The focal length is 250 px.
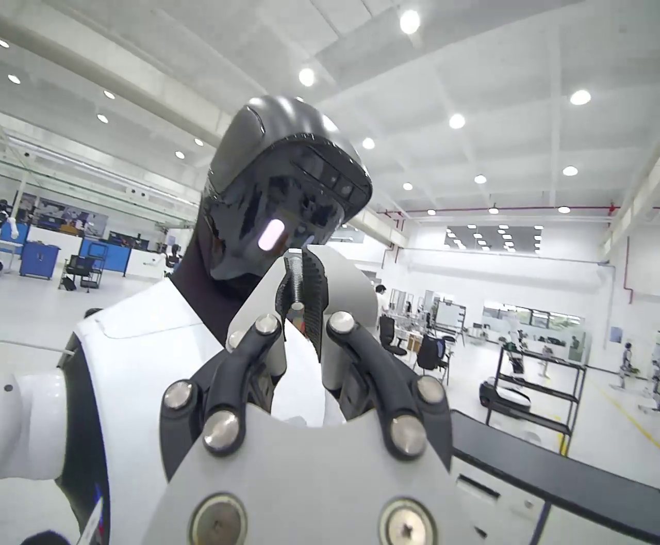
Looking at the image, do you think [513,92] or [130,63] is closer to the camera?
[513,92]

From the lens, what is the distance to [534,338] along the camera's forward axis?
5.186 meters

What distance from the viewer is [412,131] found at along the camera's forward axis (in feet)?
15.119

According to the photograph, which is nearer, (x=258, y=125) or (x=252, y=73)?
(x=258, y=125)

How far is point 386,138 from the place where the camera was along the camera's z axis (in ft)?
16.068

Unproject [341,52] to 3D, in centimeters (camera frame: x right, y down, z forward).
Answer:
(37.6, -308.5, 348.8)

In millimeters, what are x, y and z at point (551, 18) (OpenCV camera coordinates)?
(2792, -2884, 2437)

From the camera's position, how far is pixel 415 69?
11.478ft

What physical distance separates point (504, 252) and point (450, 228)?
1.498 meters

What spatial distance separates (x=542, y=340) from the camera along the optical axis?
5.094 meters

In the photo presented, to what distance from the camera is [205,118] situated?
15.140ft

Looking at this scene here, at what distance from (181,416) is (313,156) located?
227 millimetres

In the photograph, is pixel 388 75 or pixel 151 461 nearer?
pixel 151 461

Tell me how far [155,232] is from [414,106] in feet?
22.586

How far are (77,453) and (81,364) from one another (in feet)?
0.241

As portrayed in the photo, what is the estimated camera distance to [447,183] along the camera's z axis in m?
5.755

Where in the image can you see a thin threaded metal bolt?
(295,284)

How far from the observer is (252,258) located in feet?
0.930
